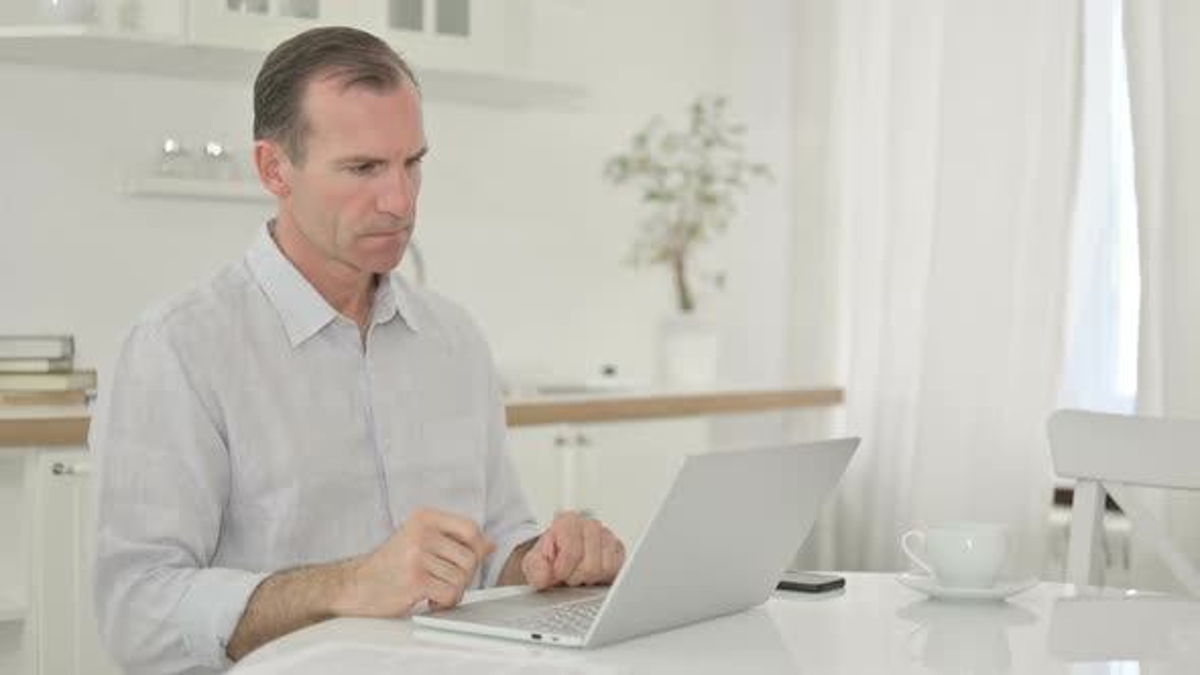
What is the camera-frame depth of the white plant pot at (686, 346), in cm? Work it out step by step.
Edge pixels: (689, 313), (689, 388)
Real span across the view ≈ 20.0 cm
Span in the image = 388 - 313 = 75 px
Focal length ≈ 1760 px
Distance from the camera = focal length · real span / span in the image = 1760 · 20.0 / 75 = 469.3 cm
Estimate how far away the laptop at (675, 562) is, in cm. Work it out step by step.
Edge pixels: (413, 620), (859, 439)
Real span across the view ≈ 42.8 cm
Span in the image = √((859 - 413)² + (620 - 439)²) = 481 px
Distance from the camera = focal length · real span / span in the image = 1760 · 42.8 / 481 = 156.6 cm
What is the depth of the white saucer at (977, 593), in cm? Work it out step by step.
Edge pixels: (898, 578), (1035, 586)
Real span across the view ≈ 14.1 cm
Span in the image = √((1035 - 898)² + (586 - 578)²) = 137 px
Distance from the camera = focal length · real span / span in the image = 1760 · 14.1 / 137 = 181.1 cm
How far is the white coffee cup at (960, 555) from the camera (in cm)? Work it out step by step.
Edge pixels: (901, 548), (1007, 548)
Real span across the view ≈ 11.0 cm
Span in the image = 1007 - 901 = 106 px
Distance from the camera = focal length · real span / span in the image = 1760 · 11.0 / 106 = 182.6 cm
